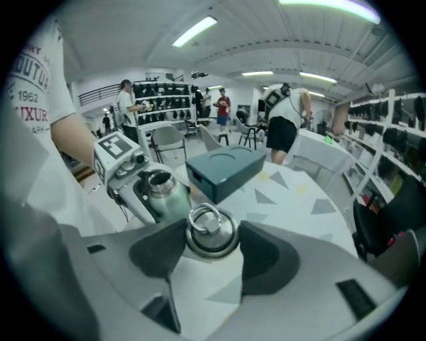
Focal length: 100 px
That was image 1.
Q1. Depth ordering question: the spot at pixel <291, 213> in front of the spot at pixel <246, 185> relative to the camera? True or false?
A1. true

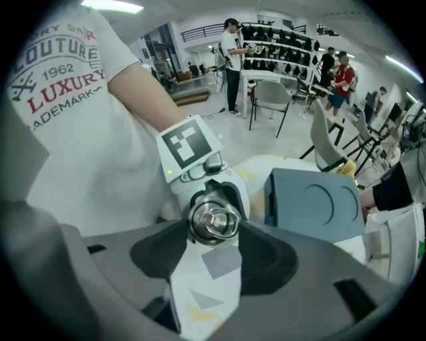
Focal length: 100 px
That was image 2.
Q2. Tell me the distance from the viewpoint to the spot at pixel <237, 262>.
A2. 163 millimeters

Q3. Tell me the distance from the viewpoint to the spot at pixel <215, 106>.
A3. 2080 millimeters

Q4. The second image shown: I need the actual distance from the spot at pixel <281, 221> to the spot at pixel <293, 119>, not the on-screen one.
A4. 2298 millimeters

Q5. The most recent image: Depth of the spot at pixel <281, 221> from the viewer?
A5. 134 millimeters

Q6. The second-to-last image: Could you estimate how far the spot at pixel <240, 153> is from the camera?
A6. 346 millimeters

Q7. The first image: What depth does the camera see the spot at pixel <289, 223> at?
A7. 188 millimeters

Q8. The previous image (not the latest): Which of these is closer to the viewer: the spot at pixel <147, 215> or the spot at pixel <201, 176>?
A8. the spot at pixel <147, 215>

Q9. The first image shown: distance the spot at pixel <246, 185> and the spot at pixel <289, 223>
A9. 164 millimeters

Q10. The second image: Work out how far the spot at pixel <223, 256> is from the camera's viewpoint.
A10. 176 millimeters

